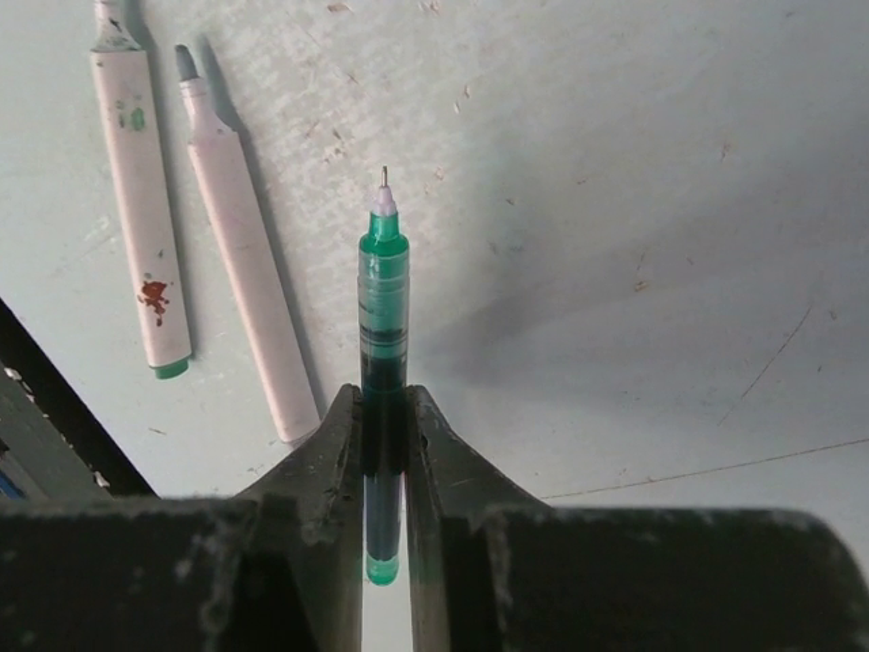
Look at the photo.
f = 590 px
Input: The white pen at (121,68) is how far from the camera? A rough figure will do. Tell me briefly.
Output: About 13 cm.
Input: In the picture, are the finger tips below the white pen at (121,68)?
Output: Yes.
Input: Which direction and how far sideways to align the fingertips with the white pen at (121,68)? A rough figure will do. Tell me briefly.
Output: 6 cm left.
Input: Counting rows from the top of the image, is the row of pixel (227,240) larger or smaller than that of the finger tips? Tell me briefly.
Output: The row number is smaller for pixel (227,240).
